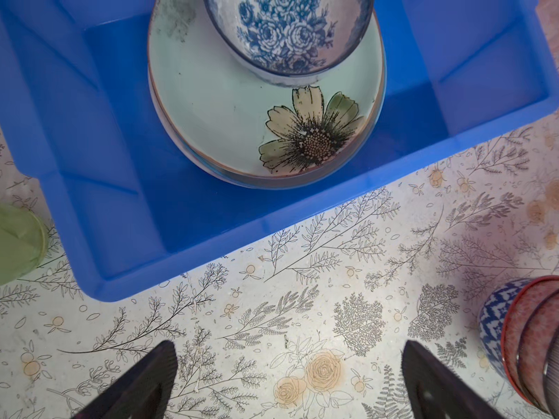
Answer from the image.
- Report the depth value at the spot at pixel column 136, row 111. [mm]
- About 236mm.
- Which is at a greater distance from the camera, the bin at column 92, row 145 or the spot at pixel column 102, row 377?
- The spot at pixel column 102, row 377.
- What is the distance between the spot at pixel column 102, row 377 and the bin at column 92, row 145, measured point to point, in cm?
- About 19.7cm.
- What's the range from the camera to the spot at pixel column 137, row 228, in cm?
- About 19.7cm.
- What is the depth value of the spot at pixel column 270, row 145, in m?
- About 0.212m.
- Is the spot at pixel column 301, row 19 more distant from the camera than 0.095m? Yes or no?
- Yes.
